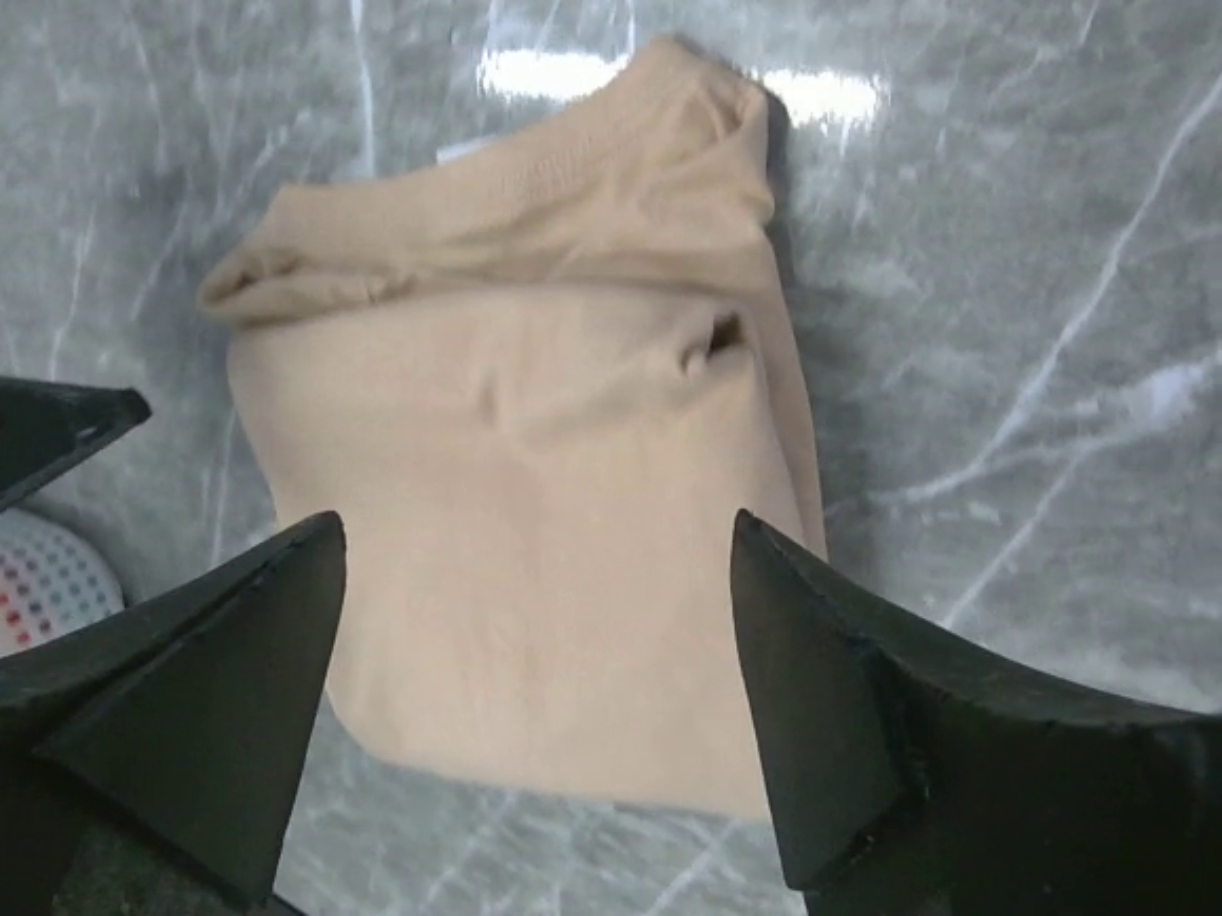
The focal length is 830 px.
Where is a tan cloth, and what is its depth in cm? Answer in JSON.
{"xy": [516, 357], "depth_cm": 25.5}
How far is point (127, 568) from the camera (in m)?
0.494
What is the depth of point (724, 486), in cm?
23.4
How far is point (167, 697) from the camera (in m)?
0.085
